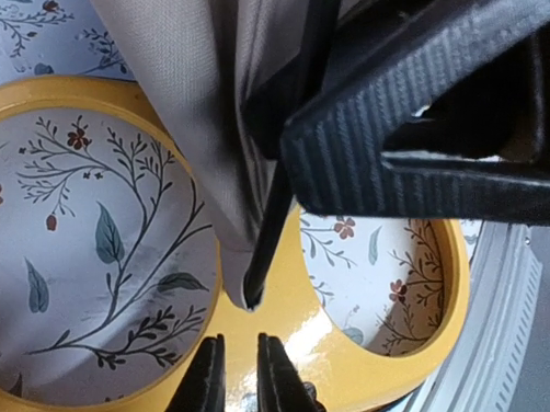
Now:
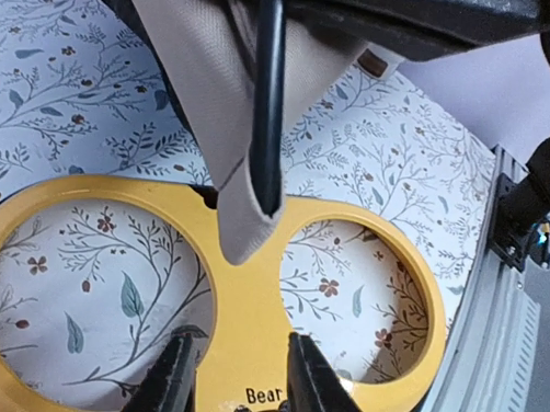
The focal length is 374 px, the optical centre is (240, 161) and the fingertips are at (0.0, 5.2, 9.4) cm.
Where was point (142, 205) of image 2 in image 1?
[126, 116]
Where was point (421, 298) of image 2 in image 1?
[437, 245]
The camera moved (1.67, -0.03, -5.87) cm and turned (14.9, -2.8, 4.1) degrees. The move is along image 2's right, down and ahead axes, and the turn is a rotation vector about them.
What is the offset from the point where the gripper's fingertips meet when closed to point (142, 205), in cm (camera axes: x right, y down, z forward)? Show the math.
Match in image 1: (126, 116)
Lens distortion: too large to triangulate
Depth by eye ≈ 22.6 cm
Right of the camera ≈ -6.1 cm
Down from the camera ≈ 2.7 cm
Offset = (right, down, depth) − fingertips = (-6.1, 2.7, 22.6) − (0.0, 5.2, 9.4) = (-6.1, -2.5, 13.2) cm
Between the fingers? no
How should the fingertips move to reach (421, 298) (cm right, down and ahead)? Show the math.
Match in image 1: (437, 245)
Lens distortion: significant, but it mostly cancels in the depth
With the camera's turn undone = (437, 245) rotated by (-14.9, 2.8, -4.1) degrees = (492, 343)
Disparity in x = 492 − 421 = 71 px
Pixels from centre = 492 − 240 = 252 px
Depth = (focal length × move right − pixels from centre × move ahead) ÷ disparity = (374 × 1.67 − 252 × (-5.87)) ÷ 71 = (624.58 − (-1479.24)) ÷ 71 = 2103.82 ÷ 71 = 29.6 cm
Right of the camera ≈ 16.3 cm
Down from the camera ≈ 12.4 cm
Offset = (right, down, depth) − fingertips = (16.3, 12.4, 29.6) − (0.0, 5.2, 9.4) = (16.3, 7.2, 20.2) cm
Between the fingers? no
